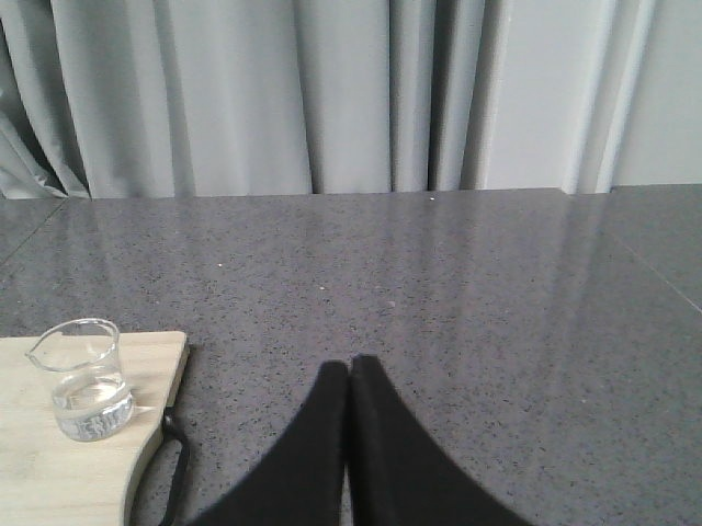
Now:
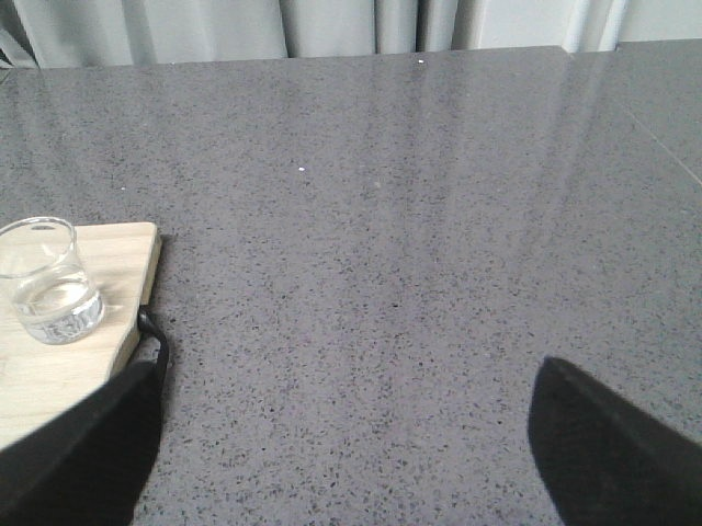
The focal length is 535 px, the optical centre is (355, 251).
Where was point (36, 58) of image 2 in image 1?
[90, 190]
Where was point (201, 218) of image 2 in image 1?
[227, 330]
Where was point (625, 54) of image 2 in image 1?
[620, 196]
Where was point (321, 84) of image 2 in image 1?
[342, 216]
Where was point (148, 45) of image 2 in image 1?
[190, 181]
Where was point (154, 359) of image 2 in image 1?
[174, 462]
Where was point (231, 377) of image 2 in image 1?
hidden
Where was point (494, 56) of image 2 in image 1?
[498, 195]
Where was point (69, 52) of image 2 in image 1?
[119, 185]
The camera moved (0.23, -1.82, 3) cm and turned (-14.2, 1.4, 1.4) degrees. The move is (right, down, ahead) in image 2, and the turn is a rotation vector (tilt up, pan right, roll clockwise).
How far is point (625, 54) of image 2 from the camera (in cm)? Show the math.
In image 1: (620, 196)
Lens distortion: small
Corrected for the turn = (620, 196) rotated by (14.2, -1.4, -1.4) degrees = (616, 50)
Parallax in x = 616 - 625 = -9 px, too small to triangulate
Depth ~ 68.4 cm
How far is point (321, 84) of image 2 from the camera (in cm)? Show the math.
In image 1: (342, 216)
Lens distortion: small
Corrected for the turn = (342, 216) rotated by (14.2, -1.4, -1.4) degrees = (325, 78)
Parallax in y = 78 - 84 = -6 px, too small to triangulate
Depth ~ 61.3 cm
